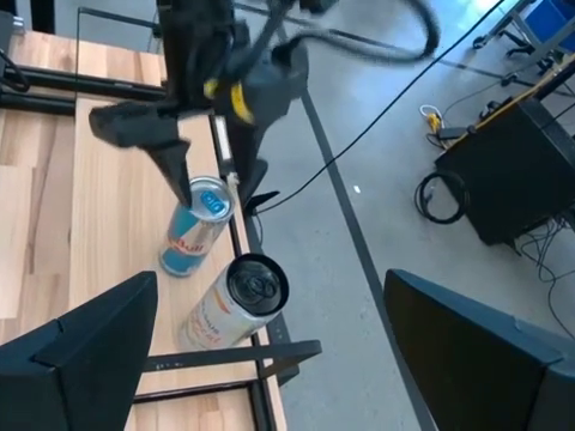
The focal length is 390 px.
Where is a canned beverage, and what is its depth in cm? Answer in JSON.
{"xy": [198, 222], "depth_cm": 36.6}
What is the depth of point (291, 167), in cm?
197.7
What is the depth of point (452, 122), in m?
2.817
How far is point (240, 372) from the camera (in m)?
0.426
